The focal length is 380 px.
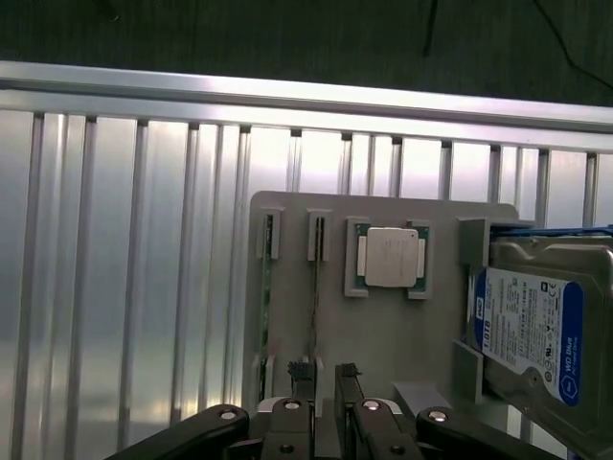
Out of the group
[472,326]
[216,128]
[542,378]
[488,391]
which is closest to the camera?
[542,378]

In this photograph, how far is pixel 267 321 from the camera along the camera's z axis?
280 mm

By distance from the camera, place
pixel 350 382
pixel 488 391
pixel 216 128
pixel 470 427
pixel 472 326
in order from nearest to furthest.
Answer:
1. pixel 470 427
2. pixel 350 382
3. pixel 488 391
4. pixel 472 326
5. pixel 216 128

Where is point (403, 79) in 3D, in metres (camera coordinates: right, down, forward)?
(0.300, -0.476, 1.149)

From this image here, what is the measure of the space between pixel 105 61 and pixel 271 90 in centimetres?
107.2

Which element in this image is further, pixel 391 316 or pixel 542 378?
pixel 391 316

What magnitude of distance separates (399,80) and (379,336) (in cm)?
104.7

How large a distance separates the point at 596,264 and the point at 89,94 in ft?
1.154

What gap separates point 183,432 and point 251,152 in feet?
0.756

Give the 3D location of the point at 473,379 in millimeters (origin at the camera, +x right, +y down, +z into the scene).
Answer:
(115, 100, 257)

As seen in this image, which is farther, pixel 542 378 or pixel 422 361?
pixel 422 361

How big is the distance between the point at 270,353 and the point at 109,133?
0.684 feet

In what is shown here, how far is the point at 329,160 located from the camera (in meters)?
0.295

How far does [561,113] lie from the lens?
0.300m

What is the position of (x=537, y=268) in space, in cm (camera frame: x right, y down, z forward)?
(12.7, 1.9, 20.5)

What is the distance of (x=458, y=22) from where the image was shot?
116.6 cm

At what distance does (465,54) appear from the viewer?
3.818 ft

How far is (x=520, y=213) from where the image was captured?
11.78 inches

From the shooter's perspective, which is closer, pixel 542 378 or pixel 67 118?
pixel 542 378

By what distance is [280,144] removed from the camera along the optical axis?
29.4cm

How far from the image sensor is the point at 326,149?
0.295m

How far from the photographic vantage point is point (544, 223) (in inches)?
11.81

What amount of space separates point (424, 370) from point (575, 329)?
13.2 centimetres
